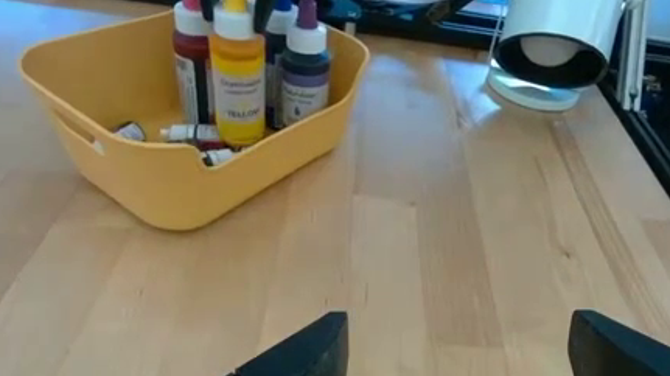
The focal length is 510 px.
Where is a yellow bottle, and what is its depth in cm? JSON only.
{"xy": [240, 75], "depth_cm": 32.7}
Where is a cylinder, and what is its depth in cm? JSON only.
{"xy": [557, 30], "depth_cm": 43.2}
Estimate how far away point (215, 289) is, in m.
0.291
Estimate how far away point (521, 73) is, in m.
0.509
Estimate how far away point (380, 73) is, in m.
0.526
